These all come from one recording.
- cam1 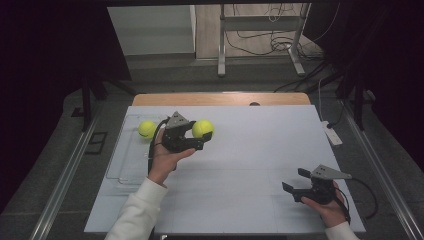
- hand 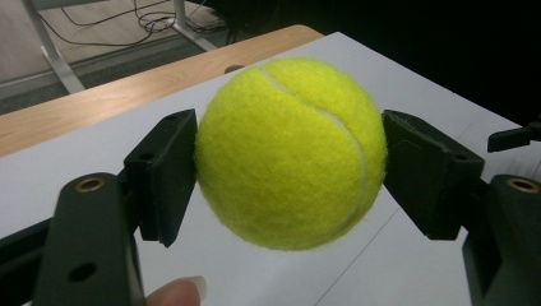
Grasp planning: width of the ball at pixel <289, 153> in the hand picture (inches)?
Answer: roughly 2.6 in
